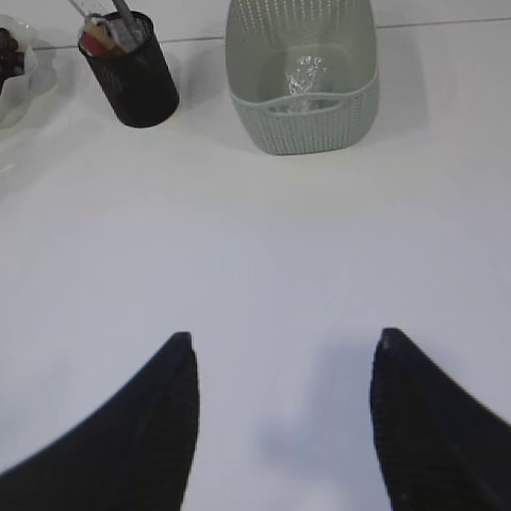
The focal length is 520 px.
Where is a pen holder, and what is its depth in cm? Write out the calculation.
Position in the image: (136, 82)
Edges: (103, 91), (164, 57)
Span in the image = sqrt((164 - 103)^2 + (91 - 57)^2) = 70 px
Actual span: about 7.8 cm
Depth = focal length * actual span / span in the image = 520 * 7.8 / 70 = 57.9 cm
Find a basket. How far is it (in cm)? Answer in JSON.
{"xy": [274, 34], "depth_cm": 65.1}
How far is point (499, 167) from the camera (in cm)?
52.8
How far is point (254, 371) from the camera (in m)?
0.449
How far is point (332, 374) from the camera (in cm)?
43.9
